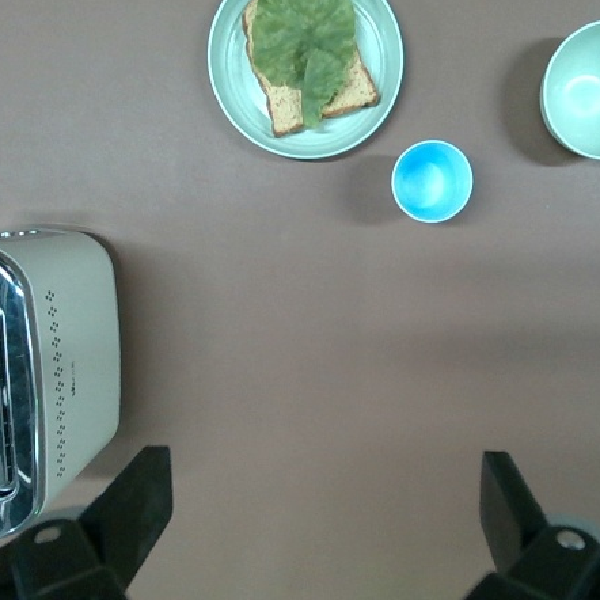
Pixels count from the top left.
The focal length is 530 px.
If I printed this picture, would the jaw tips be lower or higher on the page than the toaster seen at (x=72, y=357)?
lower
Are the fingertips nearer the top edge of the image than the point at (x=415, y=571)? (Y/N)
Y
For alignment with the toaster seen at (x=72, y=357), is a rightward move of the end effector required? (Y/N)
N
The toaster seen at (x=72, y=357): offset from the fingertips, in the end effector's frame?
left 250 millimetres, then down 35 millimetres, then forward 306 millimetres
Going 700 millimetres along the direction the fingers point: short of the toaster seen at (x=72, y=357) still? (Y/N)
N
